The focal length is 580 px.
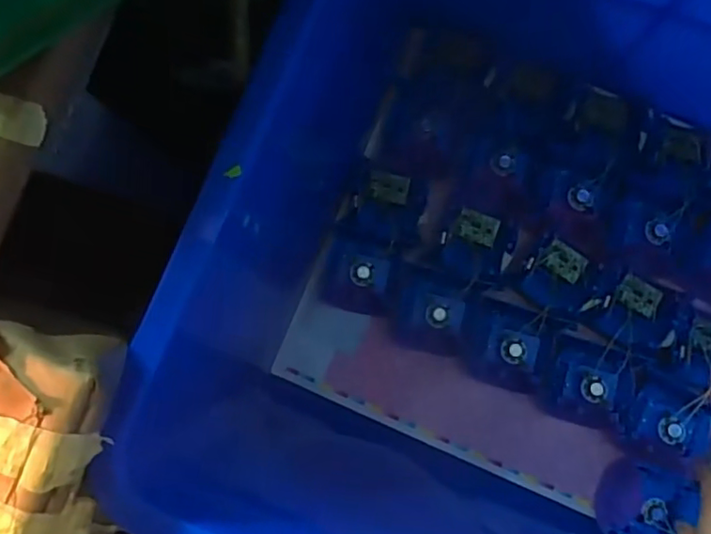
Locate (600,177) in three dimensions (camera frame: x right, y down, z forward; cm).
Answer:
(25.3, -9.2, 60.1)

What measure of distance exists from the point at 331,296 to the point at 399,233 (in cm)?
9.8

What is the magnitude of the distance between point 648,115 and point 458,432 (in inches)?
15.45

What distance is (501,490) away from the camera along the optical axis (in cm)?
59.4

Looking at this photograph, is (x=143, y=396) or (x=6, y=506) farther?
(x=143, y=396)

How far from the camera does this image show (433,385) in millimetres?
614

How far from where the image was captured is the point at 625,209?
59.5 centimetres

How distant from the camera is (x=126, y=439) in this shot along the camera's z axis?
11.59 inches

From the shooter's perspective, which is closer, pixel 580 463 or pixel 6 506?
pixel 6 506

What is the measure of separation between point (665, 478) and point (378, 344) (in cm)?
31.5

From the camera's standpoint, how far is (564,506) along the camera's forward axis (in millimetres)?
598

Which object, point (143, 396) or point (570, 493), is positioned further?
point (570, 493)

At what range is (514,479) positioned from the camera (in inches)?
23.79

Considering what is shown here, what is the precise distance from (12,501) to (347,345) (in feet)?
1.337

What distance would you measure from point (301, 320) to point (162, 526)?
33.8cm

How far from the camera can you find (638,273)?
600mm

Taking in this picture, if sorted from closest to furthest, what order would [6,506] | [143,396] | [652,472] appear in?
[6,506] < [143,396] < [652,472]

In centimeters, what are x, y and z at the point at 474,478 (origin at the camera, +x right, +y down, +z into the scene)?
(12.3, 21.6, 59.3)

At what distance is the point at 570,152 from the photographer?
60.9 cm

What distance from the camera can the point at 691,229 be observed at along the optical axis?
596 millimetres

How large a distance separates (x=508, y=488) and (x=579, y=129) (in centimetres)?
38.0

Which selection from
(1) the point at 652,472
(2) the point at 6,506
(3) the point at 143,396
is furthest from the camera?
(1) the point at 652,472

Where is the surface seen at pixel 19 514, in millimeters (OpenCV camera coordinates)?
(-137, 101, 238)
